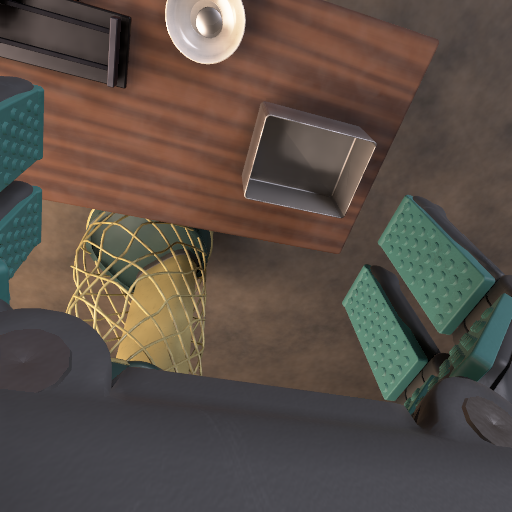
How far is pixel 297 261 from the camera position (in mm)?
2073

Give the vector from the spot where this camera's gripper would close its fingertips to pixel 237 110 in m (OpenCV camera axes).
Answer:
(-0.033, -0.331, 0.772)

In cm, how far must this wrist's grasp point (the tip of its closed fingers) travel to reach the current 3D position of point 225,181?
89.4

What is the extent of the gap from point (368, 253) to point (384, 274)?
2.024 m

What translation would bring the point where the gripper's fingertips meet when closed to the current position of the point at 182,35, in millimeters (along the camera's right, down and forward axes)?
(-141, -443, 659)

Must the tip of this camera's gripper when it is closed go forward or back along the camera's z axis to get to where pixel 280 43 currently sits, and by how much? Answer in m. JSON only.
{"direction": "forward", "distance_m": 0.699}

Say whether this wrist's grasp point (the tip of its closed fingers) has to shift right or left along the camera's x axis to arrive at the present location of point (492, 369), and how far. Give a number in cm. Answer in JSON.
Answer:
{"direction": "right", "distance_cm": 5.1}

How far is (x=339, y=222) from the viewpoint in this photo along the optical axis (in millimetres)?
1102

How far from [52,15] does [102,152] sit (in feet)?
0.941

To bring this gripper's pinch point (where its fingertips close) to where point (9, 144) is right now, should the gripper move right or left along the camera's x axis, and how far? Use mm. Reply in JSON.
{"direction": "left", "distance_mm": 46}

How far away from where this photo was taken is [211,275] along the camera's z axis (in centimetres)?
208.0

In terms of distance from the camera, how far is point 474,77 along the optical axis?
1.595 meters

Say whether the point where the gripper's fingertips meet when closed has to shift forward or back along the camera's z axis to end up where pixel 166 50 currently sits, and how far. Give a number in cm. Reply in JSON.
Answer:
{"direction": "forward", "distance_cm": 68.9}

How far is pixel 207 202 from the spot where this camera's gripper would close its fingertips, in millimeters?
920

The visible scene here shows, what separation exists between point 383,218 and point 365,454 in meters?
2.038

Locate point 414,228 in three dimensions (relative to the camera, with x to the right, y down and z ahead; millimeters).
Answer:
(50, -9, 120)

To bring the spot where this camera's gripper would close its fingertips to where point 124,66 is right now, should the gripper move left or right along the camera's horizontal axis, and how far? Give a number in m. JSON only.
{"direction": "left", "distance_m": 0.270}

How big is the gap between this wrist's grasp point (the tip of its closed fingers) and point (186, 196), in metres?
0.916

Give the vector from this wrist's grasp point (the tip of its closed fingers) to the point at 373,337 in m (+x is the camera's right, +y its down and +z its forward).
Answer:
(0.050, 0.041, 0.001)

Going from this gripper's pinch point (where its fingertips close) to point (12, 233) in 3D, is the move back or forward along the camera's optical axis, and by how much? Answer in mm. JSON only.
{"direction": "back", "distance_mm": 26}
